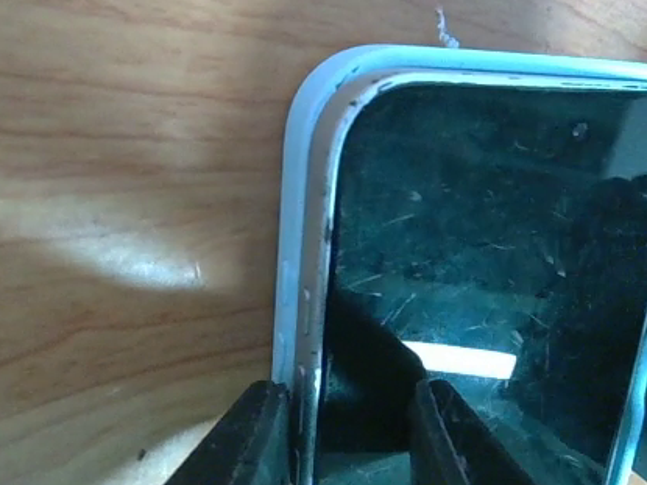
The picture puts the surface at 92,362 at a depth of 8.4 cm.
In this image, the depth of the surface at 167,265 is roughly 8.7 cm.
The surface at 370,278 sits 9.0 cm from the camera.
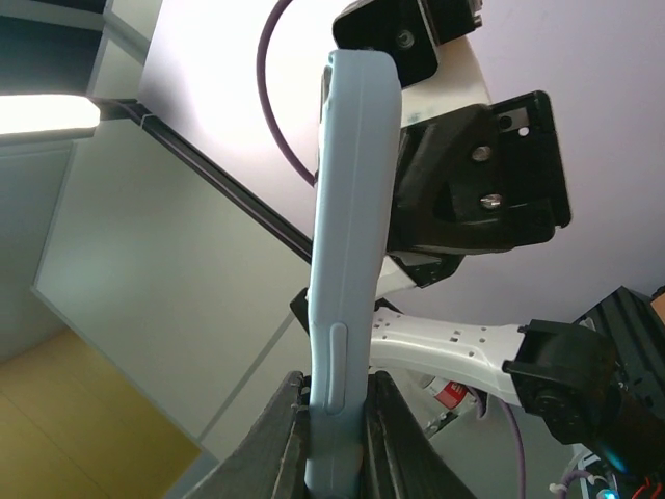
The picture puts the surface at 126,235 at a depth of 114.9 cm.
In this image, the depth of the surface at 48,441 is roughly 285.2 cm.
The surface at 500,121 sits 17.6 cm from the camera.
